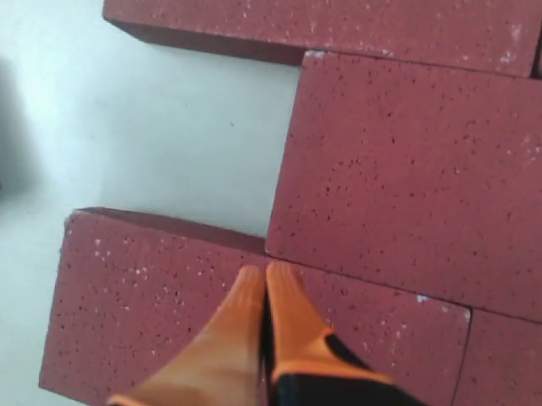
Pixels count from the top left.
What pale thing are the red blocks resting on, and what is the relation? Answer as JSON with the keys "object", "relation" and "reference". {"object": "red blocks", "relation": "on", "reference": "pale grey surface"}
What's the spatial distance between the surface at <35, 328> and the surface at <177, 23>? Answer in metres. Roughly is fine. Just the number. 0.25
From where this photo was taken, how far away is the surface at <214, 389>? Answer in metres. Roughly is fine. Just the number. 0.06
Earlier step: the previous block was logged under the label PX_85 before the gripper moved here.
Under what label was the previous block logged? PX_85
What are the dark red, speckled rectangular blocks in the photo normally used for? Building or paving
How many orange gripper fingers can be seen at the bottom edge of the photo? There are two orange gripper fingers.
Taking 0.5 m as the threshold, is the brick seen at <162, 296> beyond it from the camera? no
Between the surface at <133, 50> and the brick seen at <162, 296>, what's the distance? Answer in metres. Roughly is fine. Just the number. 0.17
